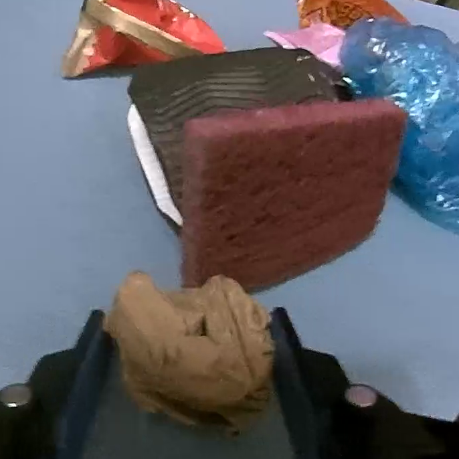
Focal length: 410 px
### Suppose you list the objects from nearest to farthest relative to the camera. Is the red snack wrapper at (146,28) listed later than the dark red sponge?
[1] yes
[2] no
1

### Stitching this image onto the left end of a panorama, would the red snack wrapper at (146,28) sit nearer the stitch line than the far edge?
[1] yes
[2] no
2

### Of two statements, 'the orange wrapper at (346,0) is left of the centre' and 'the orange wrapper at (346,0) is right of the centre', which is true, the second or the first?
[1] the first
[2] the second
2

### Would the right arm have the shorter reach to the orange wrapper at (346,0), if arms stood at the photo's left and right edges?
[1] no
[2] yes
2

